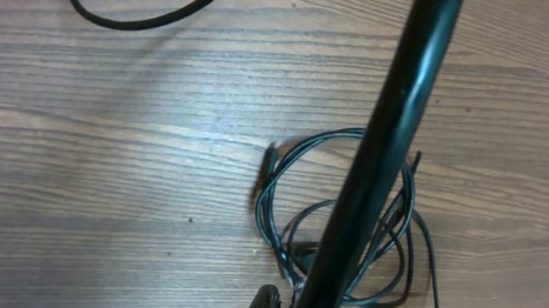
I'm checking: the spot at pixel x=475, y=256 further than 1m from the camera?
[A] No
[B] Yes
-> [A] No
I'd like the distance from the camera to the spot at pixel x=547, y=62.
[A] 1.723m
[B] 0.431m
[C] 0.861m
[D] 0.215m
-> [B] 0.431m
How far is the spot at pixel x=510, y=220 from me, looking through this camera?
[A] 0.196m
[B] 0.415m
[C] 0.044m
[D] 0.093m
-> [B] 0.415m
